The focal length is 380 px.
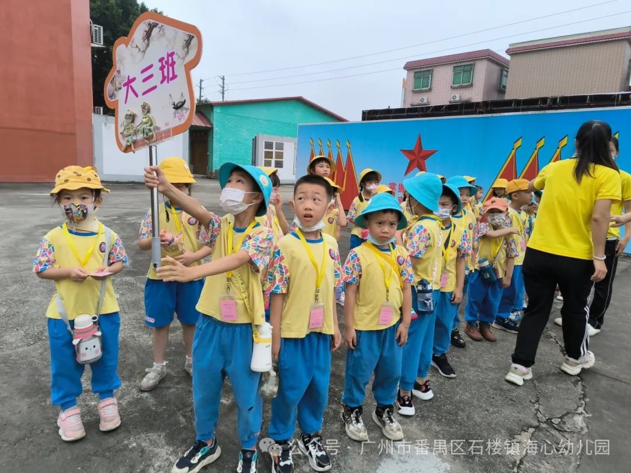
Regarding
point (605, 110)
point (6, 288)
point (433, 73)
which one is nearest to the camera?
point (6, 288)

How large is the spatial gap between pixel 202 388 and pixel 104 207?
1140cm

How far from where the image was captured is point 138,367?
322 cm

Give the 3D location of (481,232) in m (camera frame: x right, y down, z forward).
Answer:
(1.83, -0.05, 4.16)

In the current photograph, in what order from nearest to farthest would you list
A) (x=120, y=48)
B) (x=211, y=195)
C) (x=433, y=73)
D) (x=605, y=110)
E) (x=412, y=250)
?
(x=120, y=48) < (x=412, y=250) < (x=605, y=110) < (x=211, y=195) < (x=433, y=73)

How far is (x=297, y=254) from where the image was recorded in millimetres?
2170

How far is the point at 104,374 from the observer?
2.49 meters

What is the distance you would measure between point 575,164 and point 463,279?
4.14 feet

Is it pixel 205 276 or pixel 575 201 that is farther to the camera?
pixel 575 201

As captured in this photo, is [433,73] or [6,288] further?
[433,73]

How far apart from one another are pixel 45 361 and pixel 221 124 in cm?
2265

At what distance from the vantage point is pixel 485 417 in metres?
2.82

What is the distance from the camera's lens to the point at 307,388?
88.7 inches

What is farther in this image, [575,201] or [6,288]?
[6,288]

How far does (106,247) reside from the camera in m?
2.49

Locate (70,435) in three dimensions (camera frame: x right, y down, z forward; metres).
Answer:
(-1.50, 1.23, 2.32)

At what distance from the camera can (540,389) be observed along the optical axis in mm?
3250

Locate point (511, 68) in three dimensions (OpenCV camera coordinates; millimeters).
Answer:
(11755, -10074, 22609)

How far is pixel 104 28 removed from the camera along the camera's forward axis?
25000mm

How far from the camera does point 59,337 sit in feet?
7.63

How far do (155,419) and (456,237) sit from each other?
2673mm

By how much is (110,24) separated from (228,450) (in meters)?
30.2

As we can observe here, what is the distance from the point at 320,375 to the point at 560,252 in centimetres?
223
